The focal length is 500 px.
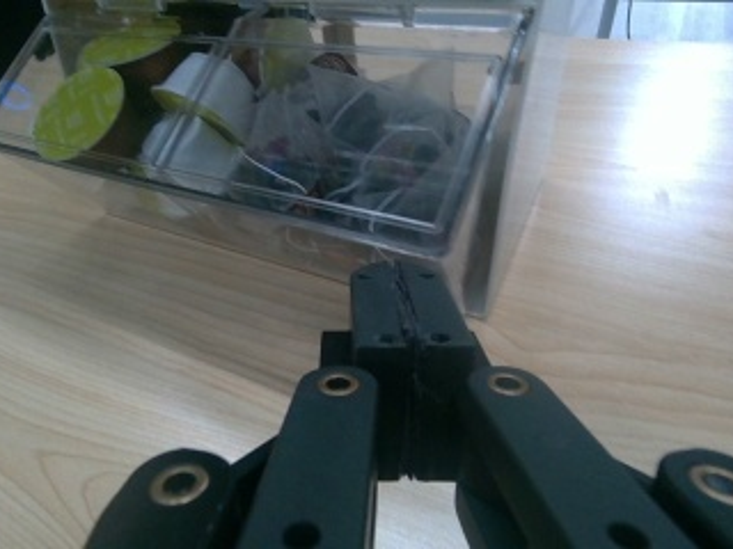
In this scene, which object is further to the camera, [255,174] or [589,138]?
[589,138]

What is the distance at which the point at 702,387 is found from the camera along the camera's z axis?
20.2 cm

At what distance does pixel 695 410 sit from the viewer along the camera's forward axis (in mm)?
196

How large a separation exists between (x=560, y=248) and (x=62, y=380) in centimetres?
25.8

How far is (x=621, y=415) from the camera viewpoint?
197 mm

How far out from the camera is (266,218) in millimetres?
191

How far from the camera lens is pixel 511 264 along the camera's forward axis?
0.857 feet

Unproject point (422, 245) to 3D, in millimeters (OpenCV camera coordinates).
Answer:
(18, -9, 161)

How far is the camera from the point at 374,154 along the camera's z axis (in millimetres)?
215

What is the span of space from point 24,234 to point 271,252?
0.19m

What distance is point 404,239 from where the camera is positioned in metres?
0.16

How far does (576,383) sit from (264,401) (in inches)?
5.17

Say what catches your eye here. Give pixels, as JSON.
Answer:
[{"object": "clear organizer", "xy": [507, 149]}]

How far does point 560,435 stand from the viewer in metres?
0.06

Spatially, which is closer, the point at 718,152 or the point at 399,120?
the point at 399,120

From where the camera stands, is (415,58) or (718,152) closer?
(415,58)

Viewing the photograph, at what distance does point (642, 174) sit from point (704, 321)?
11.5cm

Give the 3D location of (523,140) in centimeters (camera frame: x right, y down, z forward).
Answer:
(6.3, -5.4, 20.1)
